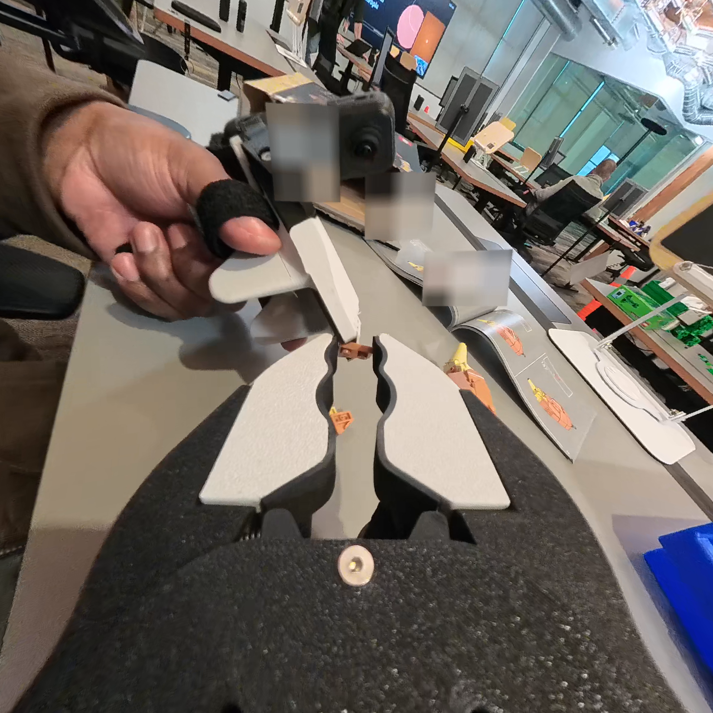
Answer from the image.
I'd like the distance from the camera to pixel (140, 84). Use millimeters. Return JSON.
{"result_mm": 421}
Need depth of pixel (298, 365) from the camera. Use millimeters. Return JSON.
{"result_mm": 105}
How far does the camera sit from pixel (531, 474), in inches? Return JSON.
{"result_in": 2.8}
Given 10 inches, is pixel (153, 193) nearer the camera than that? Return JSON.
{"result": true}
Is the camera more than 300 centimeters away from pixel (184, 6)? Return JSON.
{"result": false}
